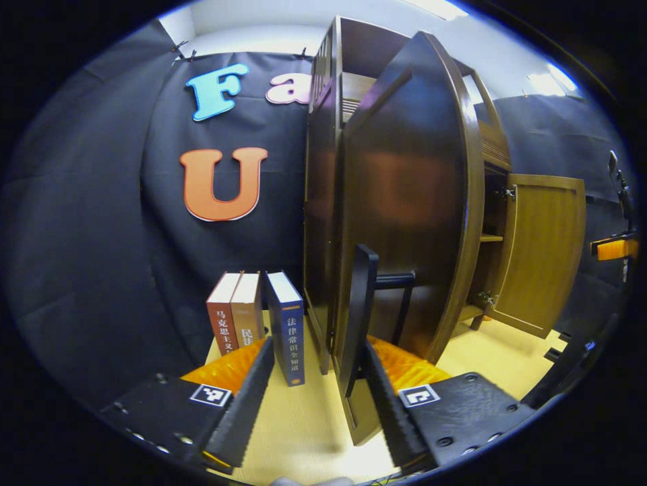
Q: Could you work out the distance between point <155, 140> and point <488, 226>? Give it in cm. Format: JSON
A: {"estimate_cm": 116.9}
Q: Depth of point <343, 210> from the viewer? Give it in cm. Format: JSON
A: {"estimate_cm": 32.0}
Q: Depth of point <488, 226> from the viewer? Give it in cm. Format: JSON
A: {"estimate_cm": 52.5}
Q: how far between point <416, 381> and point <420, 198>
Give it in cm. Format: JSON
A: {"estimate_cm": 11.7}
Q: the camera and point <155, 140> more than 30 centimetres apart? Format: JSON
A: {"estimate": true}
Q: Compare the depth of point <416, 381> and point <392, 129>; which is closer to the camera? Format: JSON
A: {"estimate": "point <416, 381>"}
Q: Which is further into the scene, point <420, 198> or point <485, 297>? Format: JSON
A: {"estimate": "point <485, 297>"}
